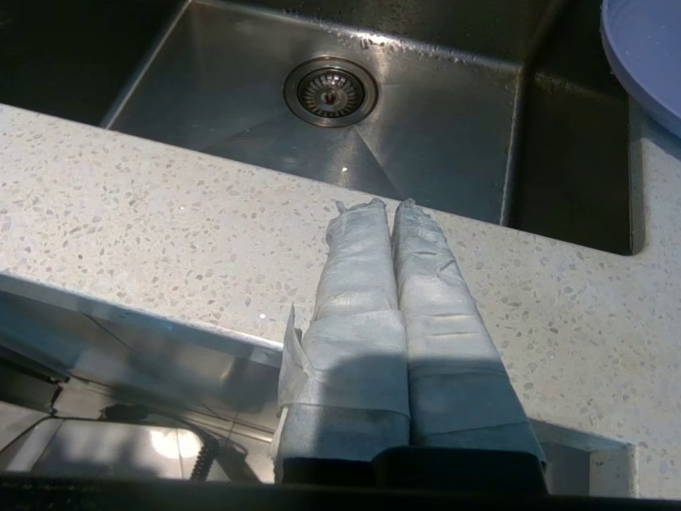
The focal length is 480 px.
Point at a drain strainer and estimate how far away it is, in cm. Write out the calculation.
Location: (330, 90)
Edges: (283, 91), (377, 91)
Size in pixels = 377 − 283 = 94 px
Real size ≈ 12.0 cm
Distance = focal length × real size / size in pixels = 480 × 12.0 / 94 = 61.3 cm
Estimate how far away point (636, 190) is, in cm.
30.0
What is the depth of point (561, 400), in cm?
22.7
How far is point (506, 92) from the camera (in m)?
0.63
